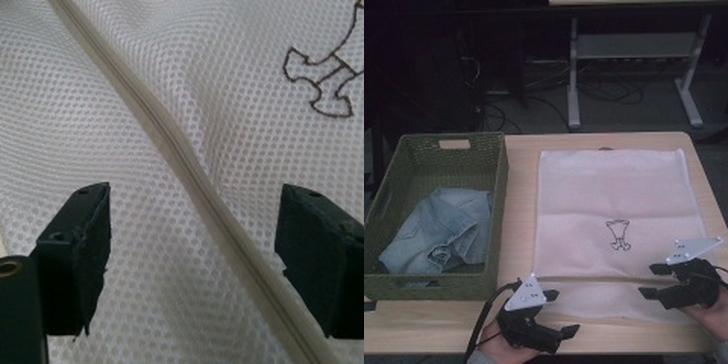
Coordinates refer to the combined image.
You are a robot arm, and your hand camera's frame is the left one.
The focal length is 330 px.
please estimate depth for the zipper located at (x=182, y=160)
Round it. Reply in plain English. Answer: The range from the camera to the zipper located at (x=182, y=160) is 16 cm.
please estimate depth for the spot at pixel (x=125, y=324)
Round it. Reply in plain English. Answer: The range from the camera to the spot at pixel (x=125, y=324) is 13 cm.
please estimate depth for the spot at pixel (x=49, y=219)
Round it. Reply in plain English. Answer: The range from the camera to the spot at pixel (x=49, y=219) is 14 cm.
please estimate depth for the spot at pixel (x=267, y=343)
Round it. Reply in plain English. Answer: The range from the camera to the spot at pixel (x=267, y=343) is 12 cm.
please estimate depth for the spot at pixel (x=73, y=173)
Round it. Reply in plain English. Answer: The range from the camera to the spot at pixel (x=73, y=173) is 16 cm.
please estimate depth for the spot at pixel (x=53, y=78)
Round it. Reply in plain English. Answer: The range from the camera to the spot at pixel (x=53, y=78) is 18 cm.
